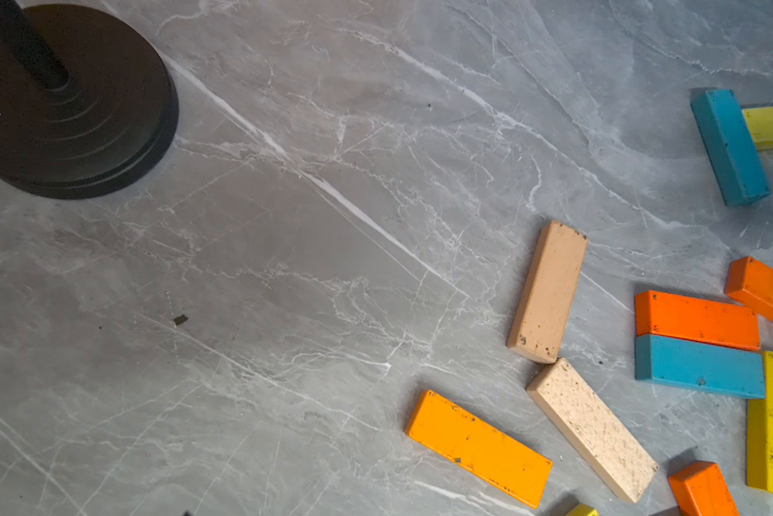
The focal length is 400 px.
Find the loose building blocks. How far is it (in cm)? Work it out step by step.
Pixel: (591, 428)
Edge pixels: (541, 370), (645, 489)
Size in the image = sqrt((645 - 541)^2 + (489 - 370)^2) = 158 px
Actual size: about 9.2 cm
Distance = focal length * actual size / size in the image = 400 * 9.2 / 158 = 23.3 cm
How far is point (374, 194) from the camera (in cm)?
26.7
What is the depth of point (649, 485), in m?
0.259
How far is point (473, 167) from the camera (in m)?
0.284
